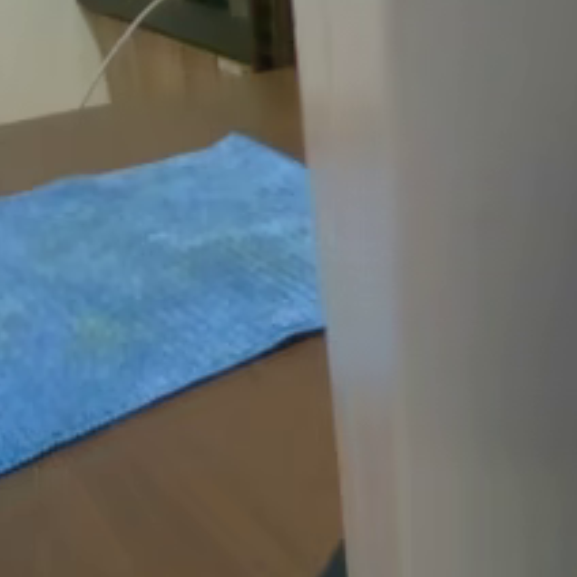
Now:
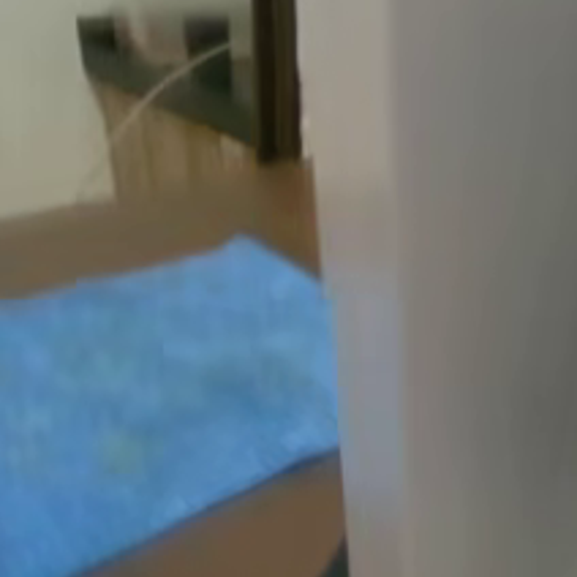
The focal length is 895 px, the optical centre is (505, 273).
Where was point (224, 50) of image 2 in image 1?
out of view
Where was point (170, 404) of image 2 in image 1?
[153, 288]
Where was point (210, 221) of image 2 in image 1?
[202, 123]
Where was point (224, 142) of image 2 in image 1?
[221, 62]
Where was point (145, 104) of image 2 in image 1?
[138, 23]
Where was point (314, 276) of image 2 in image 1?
[310, 168]
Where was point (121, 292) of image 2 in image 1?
[105, 188]
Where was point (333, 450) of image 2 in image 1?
[329, 327]
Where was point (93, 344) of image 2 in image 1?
[74, 235]
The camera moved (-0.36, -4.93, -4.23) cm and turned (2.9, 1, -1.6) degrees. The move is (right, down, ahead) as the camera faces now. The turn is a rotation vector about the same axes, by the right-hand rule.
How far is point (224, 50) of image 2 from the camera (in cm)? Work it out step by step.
Match in image 1: out of view, so can't triangulate
Depth ≈ 137.6 cm
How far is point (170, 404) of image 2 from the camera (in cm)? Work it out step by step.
Match in image 1: (153, 288)
Lens distortion: small
Without the rotation = (153, 288) rotated by (-2.9, -1, 1.6) degrees = (133, 323)
Parallax in y = 323 - 404 = -81 px
Pixels from centre = 323 - 273 = 50 px
Depth = (focal length * move down - pixels from centre * move ahead) / parallax = (895 * (-4.93) - 50 * (-4.23)) / (-81) = (-4412.35 - (-211.5)) / (-81) = -4200.85 / (-81) = 51.9 cm
